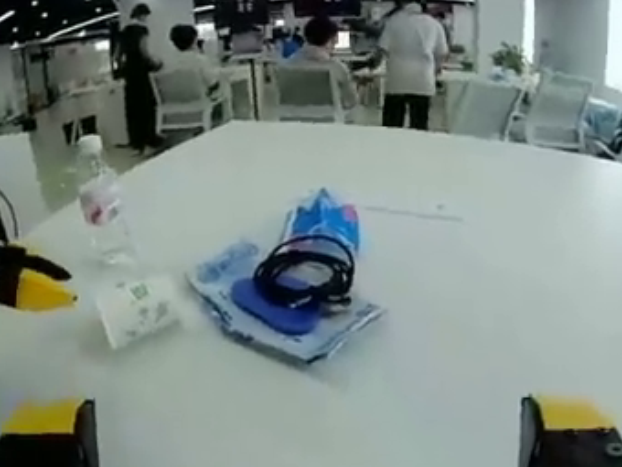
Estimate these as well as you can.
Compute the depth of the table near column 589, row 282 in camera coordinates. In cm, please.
about 41 centimetres
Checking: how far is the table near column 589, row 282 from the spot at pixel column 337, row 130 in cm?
about 83 centimetres
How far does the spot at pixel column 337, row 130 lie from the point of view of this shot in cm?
about 110 centimetres
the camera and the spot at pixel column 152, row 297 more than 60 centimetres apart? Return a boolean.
false
